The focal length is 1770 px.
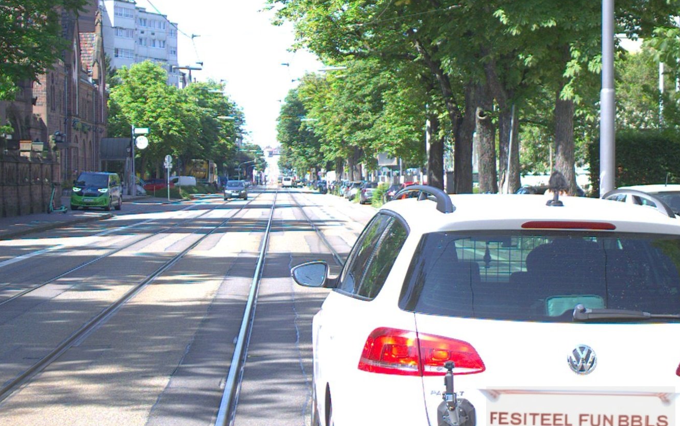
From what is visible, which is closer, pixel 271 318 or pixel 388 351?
pixel 388 351

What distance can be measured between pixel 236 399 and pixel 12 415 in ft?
5.64

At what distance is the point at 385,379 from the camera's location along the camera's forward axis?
6.19 metres

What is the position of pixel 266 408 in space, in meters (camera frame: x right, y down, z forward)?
(-0.50, 1.31, 12.00)

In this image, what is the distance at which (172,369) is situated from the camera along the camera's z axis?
1384cm

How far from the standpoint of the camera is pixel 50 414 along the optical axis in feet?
36.9

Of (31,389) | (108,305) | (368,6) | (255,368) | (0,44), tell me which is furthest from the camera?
(368,6)

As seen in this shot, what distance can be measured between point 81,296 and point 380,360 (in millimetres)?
16851

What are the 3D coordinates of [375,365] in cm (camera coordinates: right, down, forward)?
(12, 53, 620)

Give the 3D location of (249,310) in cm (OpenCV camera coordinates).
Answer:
(-102, 109, 1991)

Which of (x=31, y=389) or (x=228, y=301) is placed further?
(x=228, y=301)

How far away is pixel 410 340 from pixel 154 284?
19.4m

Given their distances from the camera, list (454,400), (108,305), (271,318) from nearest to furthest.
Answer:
(454,400) → (271,318) → (108,305)

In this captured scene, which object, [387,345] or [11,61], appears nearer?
[387,345]

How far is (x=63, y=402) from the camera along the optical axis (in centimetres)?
1184

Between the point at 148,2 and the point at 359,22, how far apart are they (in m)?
7.48

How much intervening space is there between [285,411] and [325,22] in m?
50.1

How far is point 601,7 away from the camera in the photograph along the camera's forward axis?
115 feet

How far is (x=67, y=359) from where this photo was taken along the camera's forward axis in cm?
1534

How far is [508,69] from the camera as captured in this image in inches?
1809

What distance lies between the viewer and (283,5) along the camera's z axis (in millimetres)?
67243

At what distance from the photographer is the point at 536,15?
35.5 metres

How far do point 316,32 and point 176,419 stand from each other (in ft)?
165
